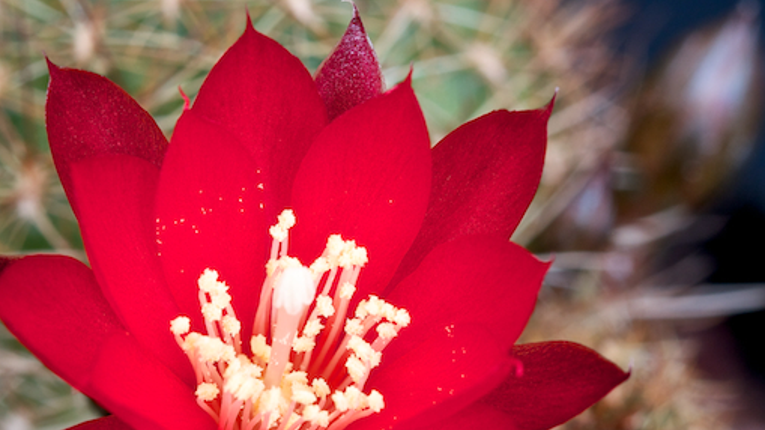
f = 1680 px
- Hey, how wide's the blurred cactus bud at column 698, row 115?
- To fit around the blurred cactus bud at column 698, row 115, the fingers should spread 0.8 cm.
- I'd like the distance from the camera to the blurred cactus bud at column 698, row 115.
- The estimated depth of the blurred cactus bud at column 698, row 115 from the camera is 10.9 cm.
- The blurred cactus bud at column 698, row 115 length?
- The longest side of the blurred cactus bud at column 698, row 115 is approximately 1.6 cm.
